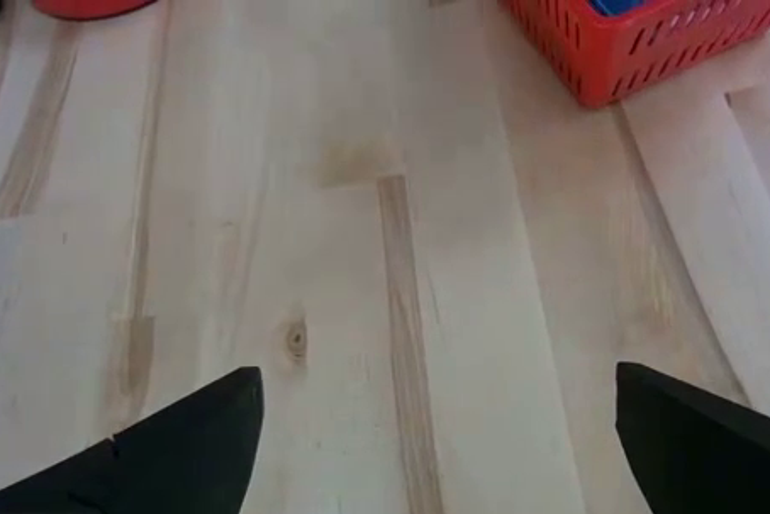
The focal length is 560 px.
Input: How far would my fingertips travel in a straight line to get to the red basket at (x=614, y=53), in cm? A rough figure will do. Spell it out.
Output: sixteen centimetres
